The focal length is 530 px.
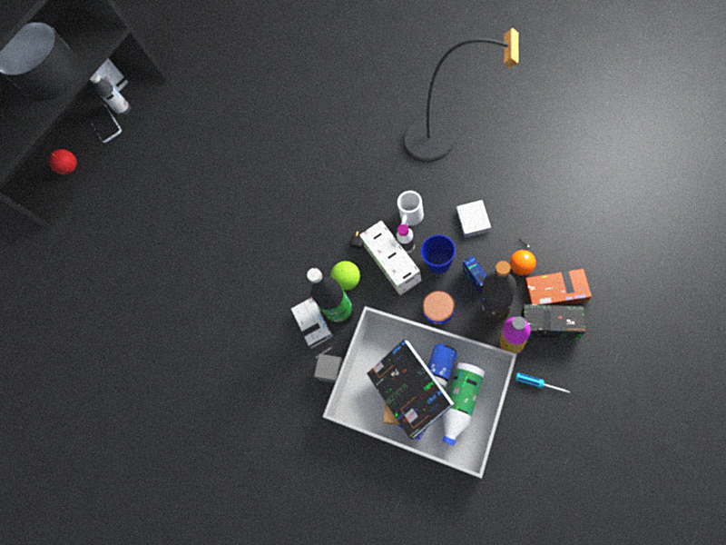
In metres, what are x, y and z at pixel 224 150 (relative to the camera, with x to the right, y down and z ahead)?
(-0.460, -0.406, 1.758)

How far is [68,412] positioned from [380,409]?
0.902 m

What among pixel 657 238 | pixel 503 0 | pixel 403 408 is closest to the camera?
pixel 403 408

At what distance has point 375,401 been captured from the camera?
1374 mm

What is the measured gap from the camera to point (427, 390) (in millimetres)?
1256

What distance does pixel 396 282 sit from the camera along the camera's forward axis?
55.17 inches

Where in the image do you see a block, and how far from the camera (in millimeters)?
[328,368], 1368 millimeters

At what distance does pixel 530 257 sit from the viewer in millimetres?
1386

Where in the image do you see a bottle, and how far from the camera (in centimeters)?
[405,238], 143.0 centimeters

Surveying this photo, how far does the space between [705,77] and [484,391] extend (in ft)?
3.734

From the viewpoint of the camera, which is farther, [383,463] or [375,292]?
[375,292]

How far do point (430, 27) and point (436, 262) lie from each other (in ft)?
2.825

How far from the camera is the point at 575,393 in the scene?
130.0 centimetres

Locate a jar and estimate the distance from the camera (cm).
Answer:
(442, 362), 132.0 cm

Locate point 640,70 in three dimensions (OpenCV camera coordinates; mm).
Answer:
(837, -610, 1597)

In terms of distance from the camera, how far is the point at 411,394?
50.19 inches

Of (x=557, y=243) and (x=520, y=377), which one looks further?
(x=557, y=243)

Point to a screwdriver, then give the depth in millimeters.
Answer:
(534, 381), 1306 millimeters

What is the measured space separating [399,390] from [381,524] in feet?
1.054

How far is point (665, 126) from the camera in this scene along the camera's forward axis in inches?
59.70

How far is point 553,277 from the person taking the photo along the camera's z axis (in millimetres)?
1376
